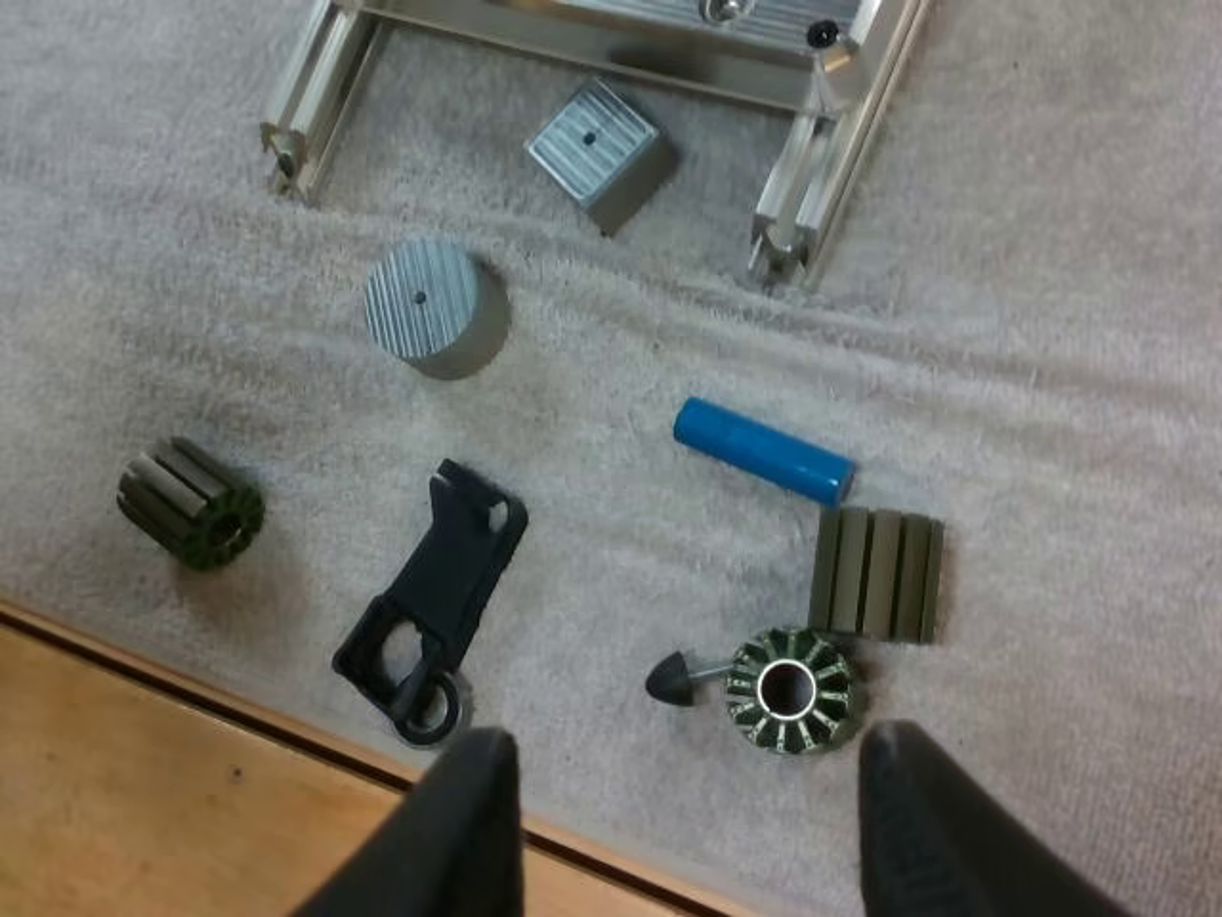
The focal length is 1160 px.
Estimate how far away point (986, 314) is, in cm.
40.7
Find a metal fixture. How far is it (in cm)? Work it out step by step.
Position in the image: (193, 505)
Edge pixels: (136, 461), (247, 548)
Span in the image = √((247 − 136)² + (548 − 461)²) = 141 px
Actual span ≈ 5.5 cm
Distance = focal length × actual span ÷ span in the image = 1160 × 5.5 ÷ 141 = 45.2 cm
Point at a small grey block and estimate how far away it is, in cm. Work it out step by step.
Position in the image: (604, 153)
Edge pixels: (561, 111), (648, 197)
Span in the image = √((648 − 561)² + (197 − 111)²) = 122 px
Actual span ≈ 4.6 cm
Distance = focal length × actual span ÷ span in the image = 1160 × 4.6 ÷ 122 = 43.7 cm
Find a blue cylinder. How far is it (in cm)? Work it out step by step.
Position in the image: (715, 430)
Edge pixels: (679, 416), (848, 487)
Span in the image = √((848 − 679)² + (487 − 416)²) = 183 px
Actual span ≈ 6.6 cm
Distance = focal length × actual span ÷ span in the image = 1160 × 6.6 ÷ 183 = 41.8 cm
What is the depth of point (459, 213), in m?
0.48
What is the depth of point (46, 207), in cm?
56.1
